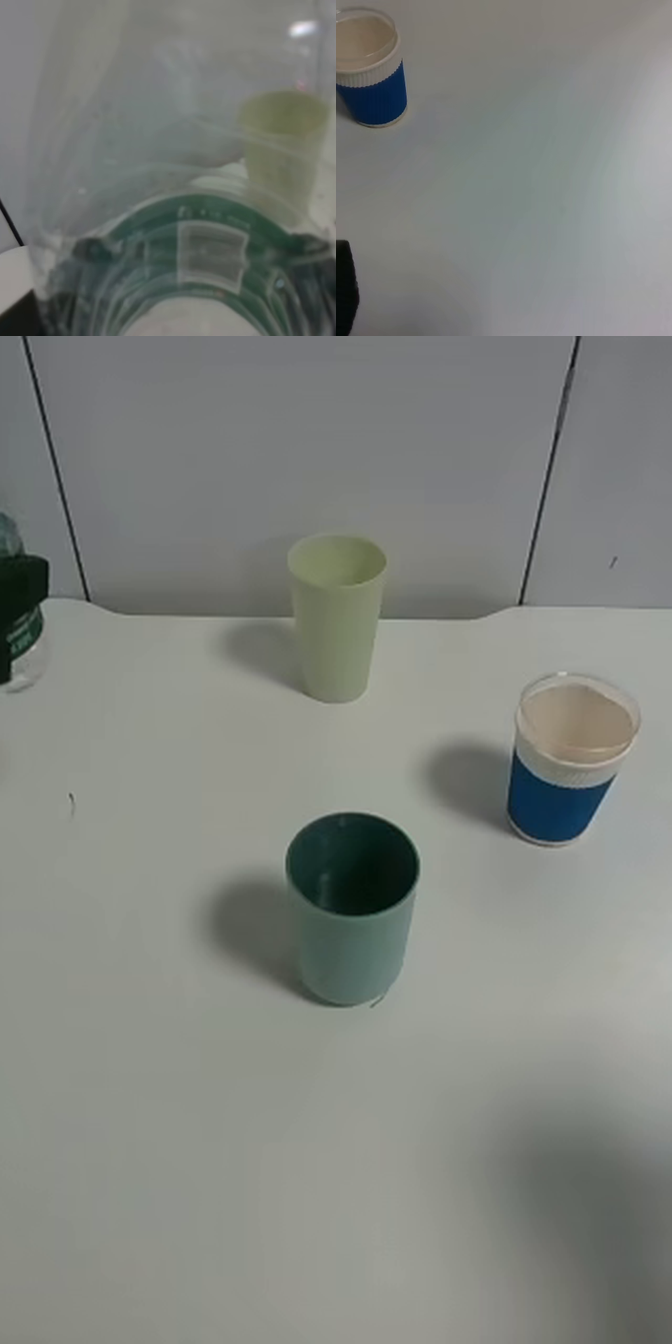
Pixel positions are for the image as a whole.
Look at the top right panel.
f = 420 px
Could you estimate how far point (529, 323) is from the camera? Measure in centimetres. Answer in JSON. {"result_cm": 32.4}
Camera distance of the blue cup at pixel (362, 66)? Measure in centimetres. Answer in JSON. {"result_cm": 36.8}
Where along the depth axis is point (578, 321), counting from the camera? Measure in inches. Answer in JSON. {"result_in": 12.8}
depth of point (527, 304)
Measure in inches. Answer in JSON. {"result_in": 13.1}
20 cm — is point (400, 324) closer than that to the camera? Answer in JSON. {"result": false}
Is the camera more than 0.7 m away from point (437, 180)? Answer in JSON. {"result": false}
